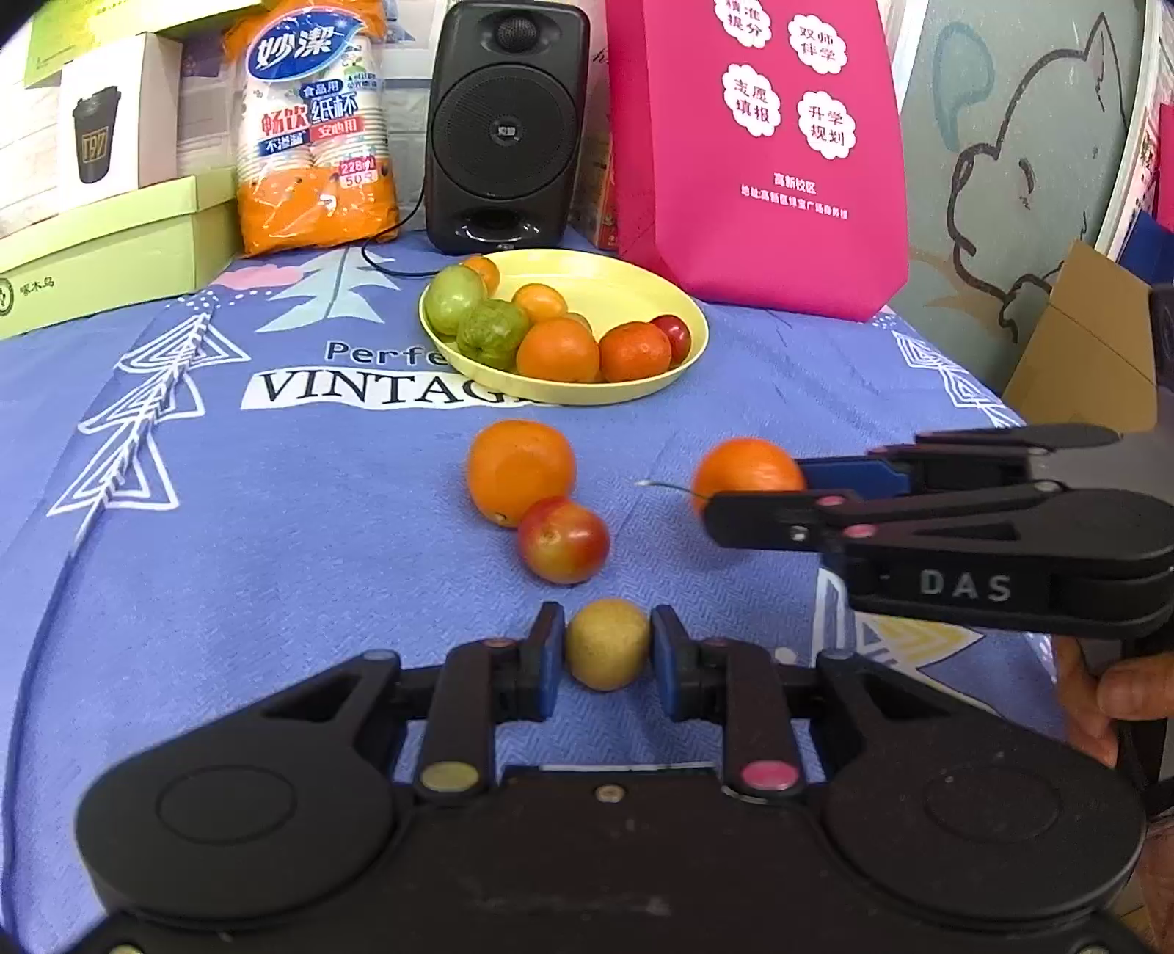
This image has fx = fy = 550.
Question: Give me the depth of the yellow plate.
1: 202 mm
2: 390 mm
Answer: 2

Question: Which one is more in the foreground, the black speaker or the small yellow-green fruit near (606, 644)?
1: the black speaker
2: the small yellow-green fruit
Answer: 2

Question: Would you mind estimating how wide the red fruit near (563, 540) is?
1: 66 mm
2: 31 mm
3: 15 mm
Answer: 2

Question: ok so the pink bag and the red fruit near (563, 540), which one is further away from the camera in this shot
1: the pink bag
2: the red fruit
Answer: 1

